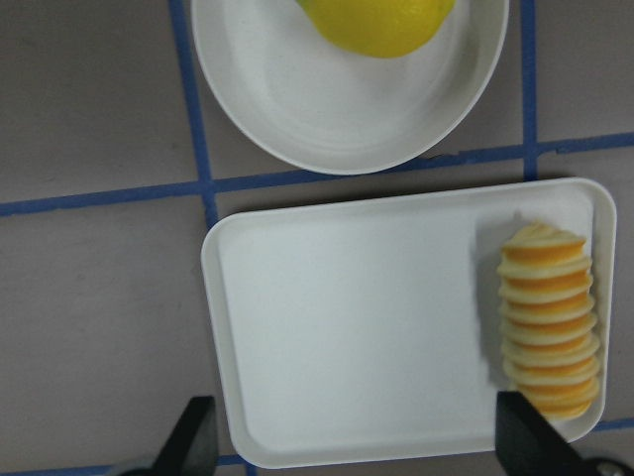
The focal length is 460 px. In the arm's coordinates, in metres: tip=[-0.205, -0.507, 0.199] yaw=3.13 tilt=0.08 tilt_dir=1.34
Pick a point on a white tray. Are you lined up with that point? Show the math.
White tray: at (355, 321)
Where the gripper would land: (339, 263)
Error right in the image ≈ 0.012 m
Error up in the image ≈ -0.049 m
Image right, in the arm's axes = (cos(yaw), sin(yaw)) = (cos(3.13), sin(3.13)) = (-1.000, 0.012)
Image up, in the arm's axes = (-sin(yaw), cos(yaw)) = (-0.012, -1.000)
Move = error right * image right + error up * image up = 0.012 * (-1.000, 0.012) + (-0.049) * (-0.012, -1.000) = (-0.011, 0.049) m
Target = tip + move = (-0.205, -0.507) + (-0.011, 0.049) = (-0.216, -0.458) m
Length of the move = sqrt((-0.011)^2 + 0.049^2) = 0.050 m
Lined up (within 0.02 m)? 0.050 >= 0.02, so no
